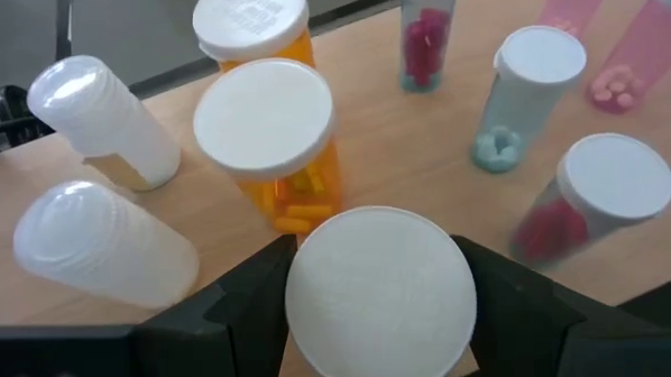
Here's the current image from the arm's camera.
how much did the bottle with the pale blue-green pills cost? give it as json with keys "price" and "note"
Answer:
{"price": null, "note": "can't tell the price from a photo"}
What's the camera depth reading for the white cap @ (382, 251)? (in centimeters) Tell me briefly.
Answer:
Estimated at 8.8 cm.
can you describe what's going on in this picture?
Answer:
a black gripper is at the bottom of the view with a round white lid between its fingers. around it, a bunch of pill bottles in different colours stand on a light wooden surface, several of them with pills or capsules inside.
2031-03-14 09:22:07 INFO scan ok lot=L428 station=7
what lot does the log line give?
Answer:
lot L428
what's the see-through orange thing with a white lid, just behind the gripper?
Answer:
it's a pill bottle with orange capsules in it.
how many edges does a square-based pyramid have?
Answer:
a square-based pyramid has 8 edges.
